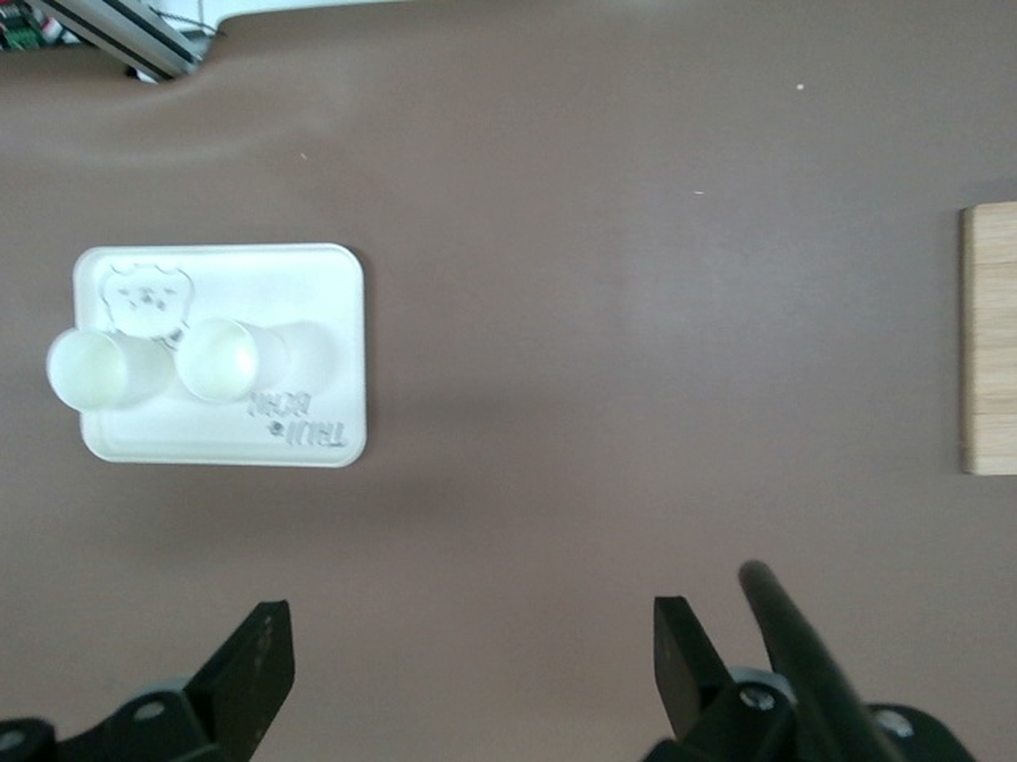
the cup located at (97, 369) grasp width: 6.9 centimeters.
